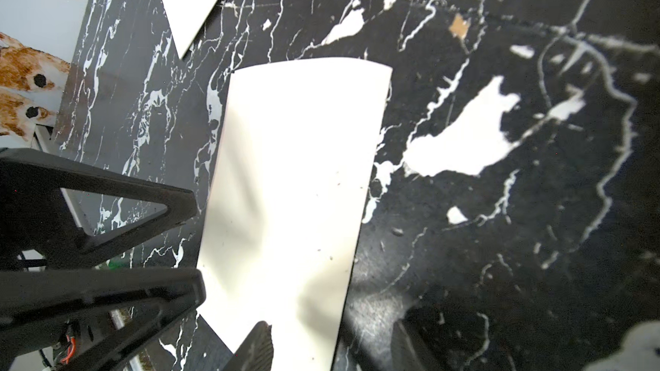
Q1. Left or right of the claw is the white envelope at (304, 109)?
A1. Left.

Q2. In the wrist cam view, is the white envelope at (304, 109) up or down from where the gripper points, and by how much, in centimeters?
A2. Up: 6.4 centimeters.

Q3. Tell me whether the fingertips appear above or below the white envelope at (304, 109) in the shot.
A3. Below.

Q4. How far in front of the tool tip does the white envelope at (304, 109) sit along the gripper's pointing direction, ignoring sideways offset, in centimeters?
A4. 6.8 centimeters.

